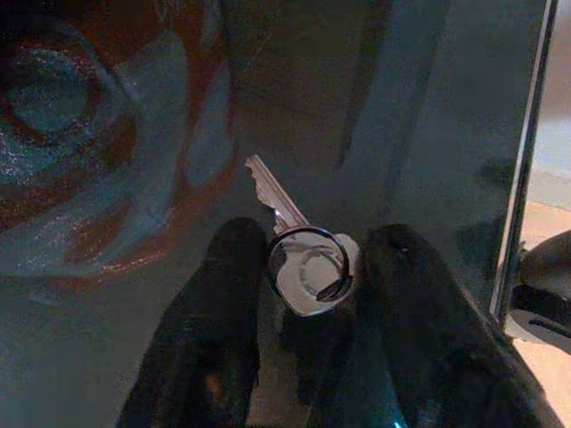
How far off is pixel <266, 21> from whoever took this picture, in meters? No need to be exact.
About 0.14 m
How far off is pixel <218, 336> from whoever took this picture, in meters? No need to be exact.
About 0.06 m
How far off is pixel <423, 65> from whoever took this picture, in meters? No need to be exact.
About 0.13 m
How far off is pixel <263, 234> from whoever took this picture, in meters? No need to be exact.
About 0.10 m
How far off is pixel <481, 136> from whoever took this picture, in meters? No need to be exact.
About 0.12 m
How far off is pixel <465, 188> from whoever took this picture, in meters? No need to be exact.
About 0.12 m
